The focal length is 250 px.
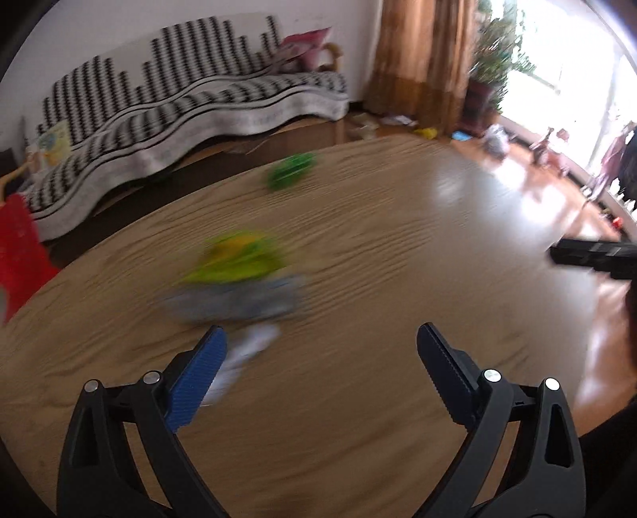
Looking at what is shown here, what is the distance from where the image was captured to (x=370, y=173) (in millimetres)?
352

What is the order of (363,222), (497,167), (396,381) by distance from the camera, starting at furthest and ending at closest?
(497,167)
(363,222)
(396,381)

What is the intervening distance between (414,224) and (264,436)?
0.881ft

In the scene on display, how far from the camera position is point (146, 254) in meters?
0.243

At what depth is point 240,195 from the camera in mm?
312

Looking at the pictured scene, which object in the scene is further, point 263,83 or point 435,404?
point 263,83

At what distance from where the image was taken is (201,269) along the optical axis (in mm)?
175

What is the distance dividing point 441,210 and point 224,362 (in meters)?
0.314

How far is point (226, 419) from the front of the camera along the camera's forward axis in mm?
142

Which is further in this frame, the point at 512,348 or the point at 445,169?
the point at 445,169

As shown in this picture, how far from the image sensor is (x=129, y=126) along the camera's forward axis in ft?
1.869

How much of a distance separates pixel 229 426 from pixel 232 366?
50mm

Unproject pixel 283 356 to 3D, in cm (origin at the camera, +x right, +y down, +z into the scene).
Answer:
(-2.8, 7.6, 17.8)

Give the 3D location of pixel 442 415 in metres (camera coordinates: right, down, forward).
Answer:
(0.095, 0.121, 0.142)

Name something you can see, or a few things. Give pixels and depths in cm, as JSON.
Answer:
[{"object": "white scrap", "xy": [247, 351], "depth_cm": 18.0}, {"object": "round wooden table", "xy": [358, 239], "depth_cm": 26.1}, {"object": "yellow-green wrapper", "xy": [239, 257], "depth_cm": 17.9}, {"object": "grey-blue wrapper", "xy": [235, 301], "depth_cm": 18.2}, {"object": "black-and-white striped sofa", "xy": [179, 104], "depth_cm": 65.3}]

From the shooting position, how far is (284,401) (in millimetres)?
155

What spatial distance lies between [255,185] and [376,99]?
2042 millimetres

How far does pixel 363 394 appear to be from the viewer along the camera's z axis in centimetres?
15.9
